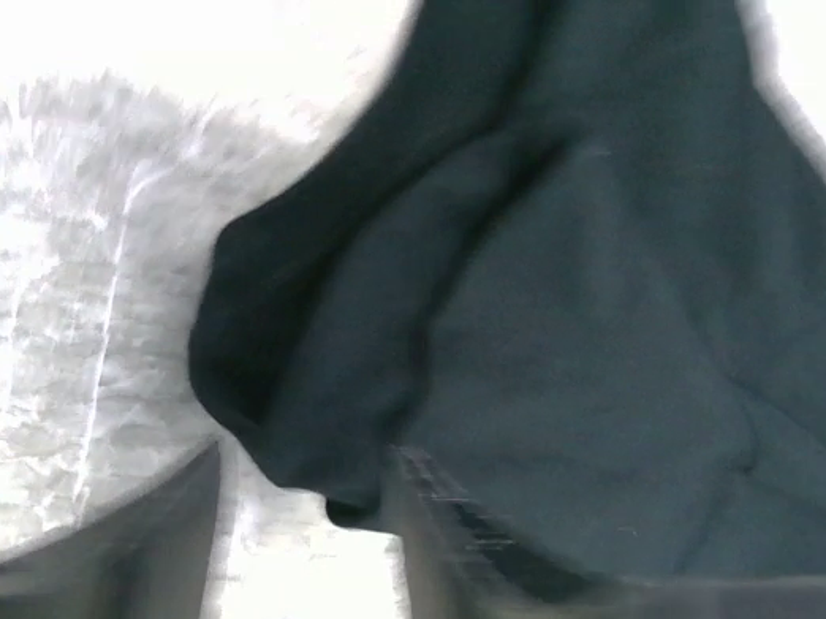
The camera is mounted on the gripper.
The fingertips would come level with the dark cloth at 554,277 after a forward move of 8.8 cm.
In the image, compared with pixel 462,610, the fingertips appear higher.
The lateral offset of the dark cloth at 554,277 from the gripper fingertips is 8.3 cm to the right.
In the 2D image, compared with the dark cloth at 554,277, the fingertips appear lower.
